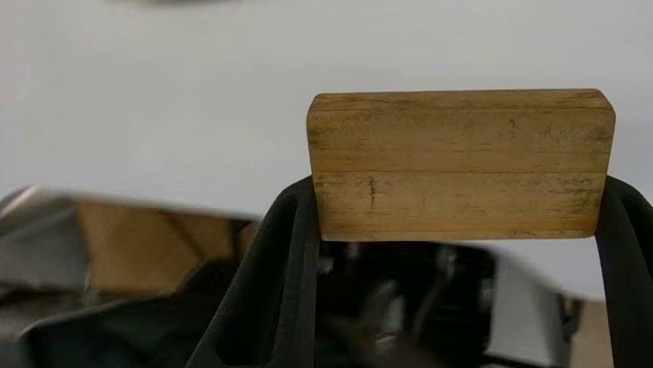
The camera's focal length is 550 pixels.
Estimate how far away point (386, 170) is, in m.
0.126
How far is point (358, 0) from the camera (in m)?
0.267
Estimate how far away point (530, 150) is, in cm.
12.2
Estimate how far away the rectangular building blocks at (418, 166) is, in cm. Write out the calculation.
True size ~ 6.8 cm
Edge pixels: (311, 168), (608, 163)
Apparent size = sqrt((608 - 311)**2 + (168 - 163)**2) = 297 px
Depth = focal length * true size / apparent size = 550 * 6.8 / 297 = 12.6 cm
